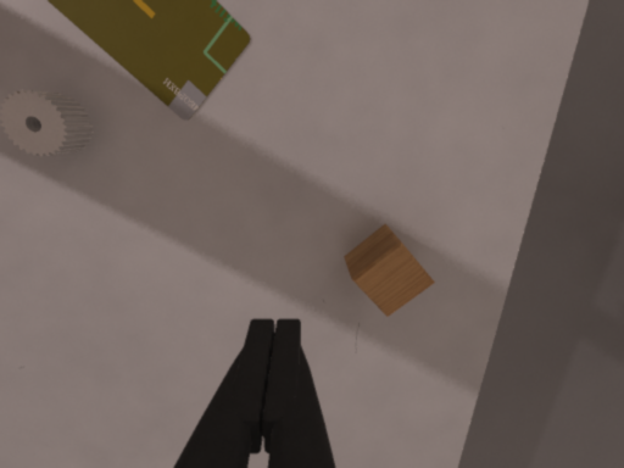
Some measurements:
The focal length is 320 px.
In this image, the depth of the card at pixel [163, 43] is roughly 15.3 cm.
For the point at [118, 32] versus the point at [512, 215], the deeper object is the point at [512, 215].
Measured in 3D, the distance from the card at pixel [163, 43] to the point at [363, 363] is 22.7 cm.
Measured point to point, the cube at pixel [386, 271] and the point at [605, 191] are 114.0 cm apart.
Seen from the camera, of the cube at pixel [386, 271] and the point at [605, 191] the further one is the point at [605, 191].
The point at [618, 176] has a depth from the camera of 91.9 cm.
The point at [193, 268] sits 19.5 cm from the camera.
